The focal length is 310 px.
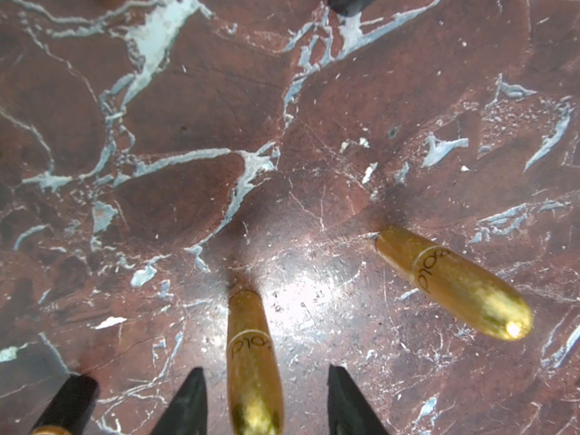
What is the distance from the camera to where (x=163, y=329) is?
0.496 feet

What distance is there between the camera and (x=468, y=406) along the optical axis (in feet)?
0.661

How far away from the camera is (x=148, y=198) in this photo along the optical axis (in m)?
0.136

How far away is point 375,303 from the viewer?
0.172m

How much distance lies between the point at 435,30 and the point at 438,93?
27 mm

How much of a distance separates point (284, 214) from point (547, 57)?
5.88 inches

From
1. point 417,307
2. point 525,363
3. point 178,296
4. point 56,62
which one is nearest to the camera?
point 56,62

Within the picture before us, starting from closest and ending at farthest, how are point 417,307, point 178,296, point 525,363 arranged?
point 178,296
point 417,307
point 525,363

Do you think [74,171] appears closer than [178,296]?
Yes

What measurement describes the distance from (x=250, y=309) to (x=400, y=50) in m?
0.131

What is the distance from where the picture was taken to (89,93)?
4.77 inches

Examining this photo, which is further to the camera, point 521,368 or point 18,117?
point 521,368

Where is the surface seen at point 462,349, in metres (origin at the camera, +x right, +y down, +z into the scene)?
(0.099, 0.071, 0.190)

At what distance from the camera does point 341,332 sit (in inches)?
6.76

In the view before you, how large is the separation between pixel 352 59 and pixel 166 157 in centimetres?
9.4

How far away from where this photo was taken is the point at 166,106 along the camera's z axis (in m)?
0.128

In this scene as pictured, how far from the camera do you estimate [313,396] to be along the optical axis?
17.8 cm

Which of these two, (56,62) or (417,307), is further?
(417,307)

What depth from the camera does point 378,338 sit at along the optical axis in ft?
0.582

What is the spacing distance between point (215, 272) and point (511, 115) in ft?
0.544

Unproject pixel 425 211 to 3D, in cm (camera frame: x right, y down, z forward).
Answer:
(6.9, -0.3, 16.5)

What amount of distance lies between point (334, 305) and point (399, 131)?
89 mm

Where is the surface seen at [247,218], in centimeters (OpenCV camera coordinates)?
(-2.1, 0.0, 14.7)
